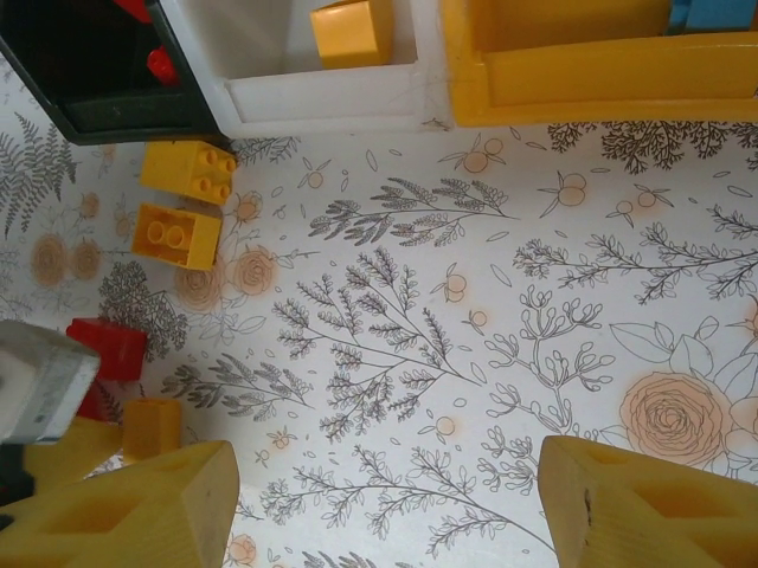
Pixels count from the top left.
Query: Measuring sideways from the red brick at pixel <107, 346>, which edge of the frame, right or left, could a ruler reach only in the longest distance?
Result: Right.
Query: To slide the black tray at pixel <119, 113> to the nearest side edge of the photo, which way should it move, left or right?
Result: Left.
